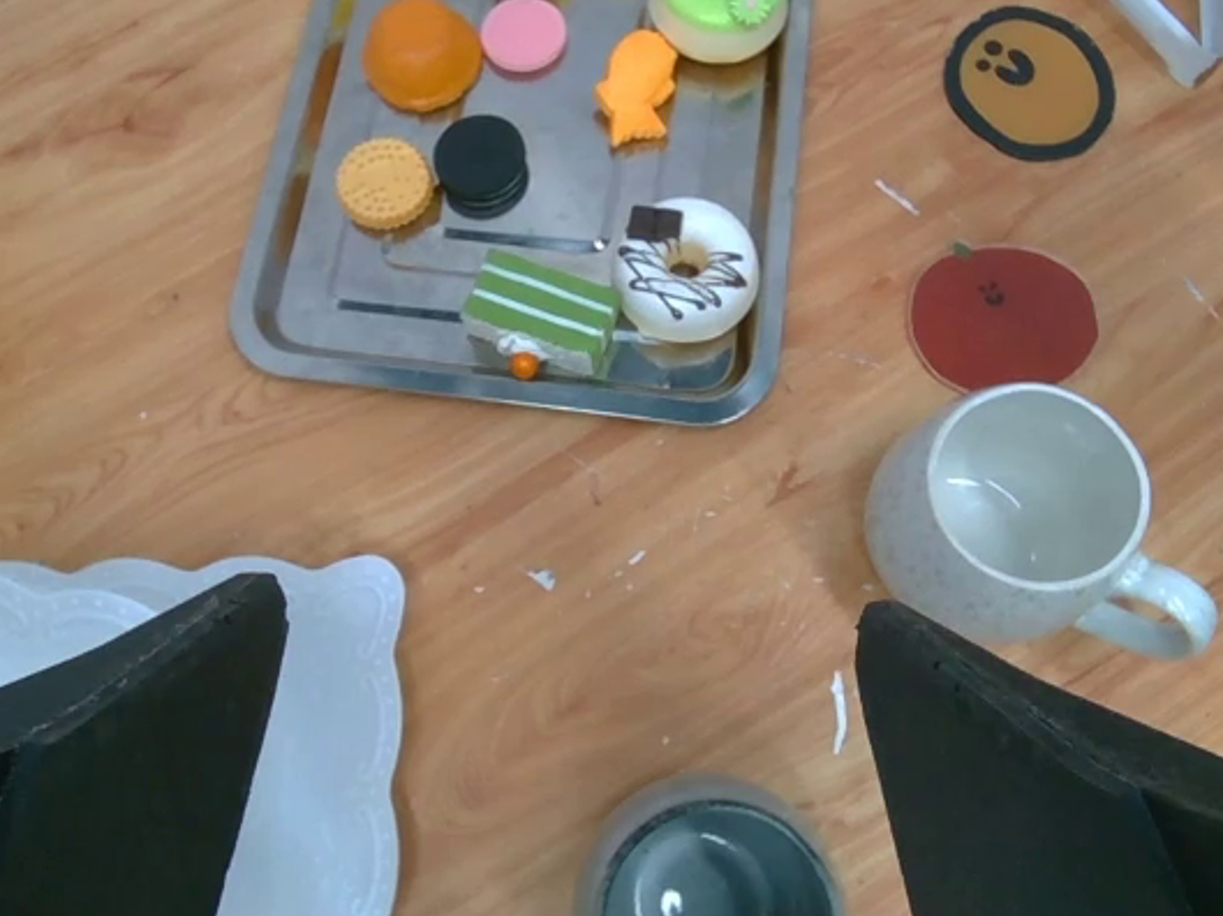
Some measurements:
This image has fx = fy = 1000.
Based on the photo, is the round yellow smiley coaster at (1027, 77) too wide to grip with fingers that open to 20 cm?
No.
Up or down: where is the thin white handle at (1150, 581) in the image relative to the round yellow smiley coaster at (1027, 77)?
down
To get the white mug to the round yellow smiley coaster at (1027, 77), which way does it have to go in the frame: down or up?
up
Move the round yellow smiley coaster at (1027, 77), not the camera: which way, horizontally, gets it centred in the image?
left
